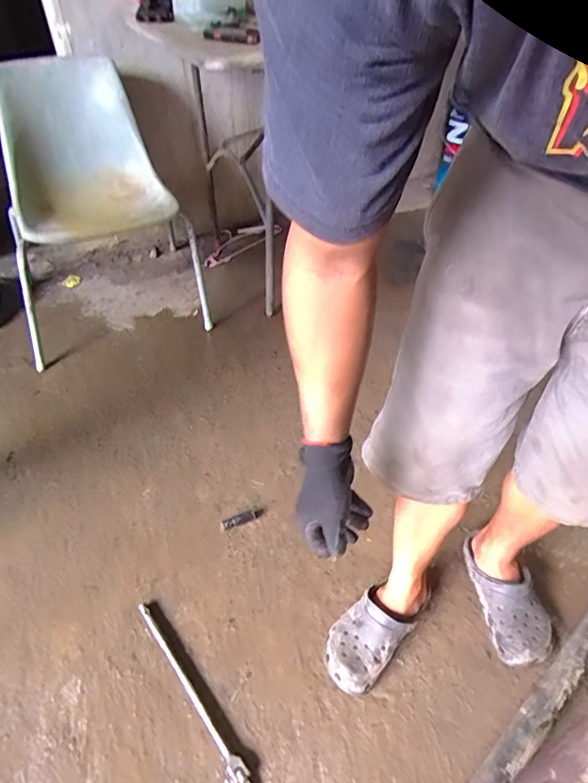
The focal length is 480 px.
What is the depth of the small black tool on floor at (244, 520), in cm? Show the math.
Edges: (221, 527), (263, 510)
True size ≈ 10.4 cm
Size in pixels = √((263 - 221)² + (527 - 510)²) = 45 px
Depth = focal length · true size / size in pixels = 480 · 10.4 / 45 = 110.9 cm
